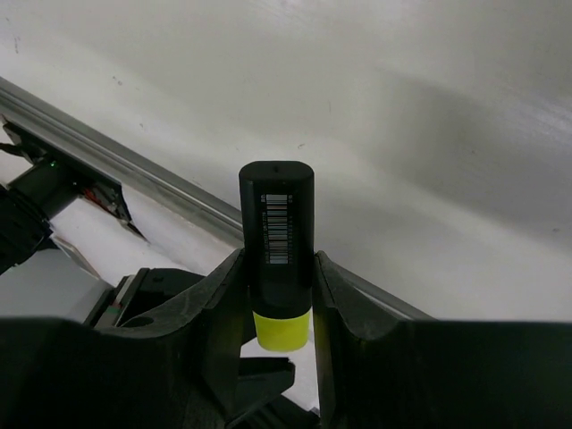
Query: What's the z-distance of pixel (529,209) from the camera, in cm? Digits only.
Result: 17.5
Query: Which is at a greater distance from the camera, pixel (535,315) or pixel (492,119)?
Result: pixel (535,315)
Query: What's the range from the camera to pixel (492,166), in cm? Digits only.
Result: 16.9
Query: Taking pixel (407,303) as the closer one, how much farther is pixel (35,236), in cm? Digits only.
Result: 11.9
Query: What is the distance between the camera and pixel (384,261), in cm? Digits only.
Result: 26.7
